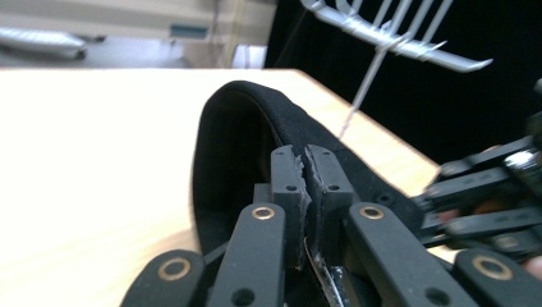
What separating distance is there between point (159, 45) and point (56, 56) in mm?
716

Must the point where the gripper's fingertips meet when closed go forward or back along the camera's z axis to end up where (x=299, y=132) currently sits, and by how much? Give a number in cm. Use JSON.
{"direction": "forward", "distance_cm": 2.8}

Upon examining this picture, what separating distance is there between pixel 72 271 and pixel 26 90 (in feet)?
0.98

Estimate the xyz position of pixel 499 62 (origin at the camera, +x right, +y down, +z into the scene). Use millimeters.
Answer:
(795, -320, 960)

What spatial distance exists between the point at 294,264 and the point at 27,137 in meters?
0.37

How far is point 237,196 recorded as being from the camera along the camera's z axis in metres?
0.23

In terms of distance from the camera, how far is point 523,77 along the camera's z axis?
36.33 inches

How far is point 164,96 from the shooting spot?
0.46 m

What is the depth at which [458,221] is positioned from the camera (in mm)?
155

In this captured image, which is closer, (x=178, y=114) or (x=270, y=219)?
(x=270, y=219)

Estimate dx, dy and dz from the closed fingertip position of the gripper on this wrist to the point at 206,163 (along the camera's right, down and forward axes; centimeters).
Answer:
(-6.0, 0.0, 10.3)

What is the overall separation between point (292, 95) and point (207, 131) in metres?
0.45

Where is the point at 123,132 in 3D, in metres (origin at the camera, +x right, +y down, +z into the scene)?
(-0.195, -0.028, 0.364)

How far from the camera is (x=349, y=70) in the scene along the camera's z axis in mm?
1341

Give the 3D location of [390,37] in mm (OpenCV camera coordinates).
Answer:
(130, -126, 300)

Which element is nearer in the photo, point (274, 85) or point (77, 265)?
point (77, 265)

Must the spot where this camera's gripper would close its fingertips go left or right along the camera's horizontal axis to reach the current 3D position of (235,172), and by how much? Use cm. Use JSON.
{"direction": "left", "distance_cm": 3.7}

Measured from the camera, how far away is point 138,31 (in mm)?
1339

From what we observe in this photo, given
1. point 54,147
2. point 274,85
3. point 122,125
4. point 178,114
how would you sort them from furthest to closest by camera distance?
point 274,85 > point 178,114 > point 122,125 > point 54,147

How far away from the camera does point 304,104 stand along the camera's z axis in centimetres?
60.3

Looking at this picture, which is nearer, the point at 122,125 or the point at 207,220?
the point at 207,220

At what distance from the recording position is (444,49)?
1070 mm

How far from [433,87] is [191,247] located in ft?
3.84

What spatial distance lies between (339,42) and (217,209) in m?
1.30

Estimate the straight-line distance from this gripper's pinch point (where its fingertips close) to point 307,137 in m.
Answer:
0.03

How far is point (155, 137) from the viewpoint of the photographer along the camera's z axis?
1.225ft

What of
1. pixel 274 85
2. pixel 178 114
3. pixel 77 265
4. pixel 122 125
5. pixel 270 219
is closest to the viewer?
pixel 270 219
